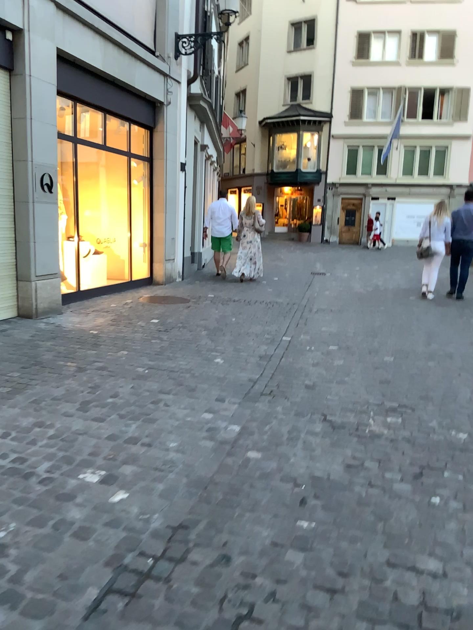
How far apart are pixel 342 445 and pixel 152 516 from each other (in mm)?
1227

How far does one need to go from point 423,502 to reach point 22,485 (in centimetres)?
190

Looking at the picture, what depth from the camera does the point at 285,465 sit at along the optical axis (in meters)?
2.79

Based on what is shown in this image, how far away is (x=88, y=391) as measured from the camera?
3766mm

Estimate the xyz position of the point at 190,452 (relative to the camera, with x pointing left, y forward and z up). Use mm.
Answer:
(256, 2928, -811)

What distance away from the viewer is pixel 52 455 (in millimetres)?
2805

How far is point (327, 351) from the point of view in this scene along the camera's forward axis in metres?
4.98

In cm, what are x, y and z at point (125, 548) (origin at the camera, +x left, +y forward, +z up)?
(44, 208, -96)

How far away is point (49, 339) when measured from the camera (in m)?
4.95

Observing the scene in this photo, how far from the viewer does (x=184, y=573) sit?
1.95m

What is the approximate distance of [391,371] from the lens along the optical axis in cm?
440

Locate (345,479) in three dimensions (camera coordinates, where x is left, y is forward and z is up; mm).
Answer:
(-550, 2631, -865)

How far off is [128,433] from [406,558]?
173 cm

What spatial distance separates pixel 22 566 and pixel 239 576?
0.81 m

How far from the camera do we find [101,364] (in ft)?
14.4

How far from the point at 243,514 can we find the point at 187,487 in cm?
36

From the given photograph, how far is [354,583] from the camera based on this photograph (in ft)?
6.18
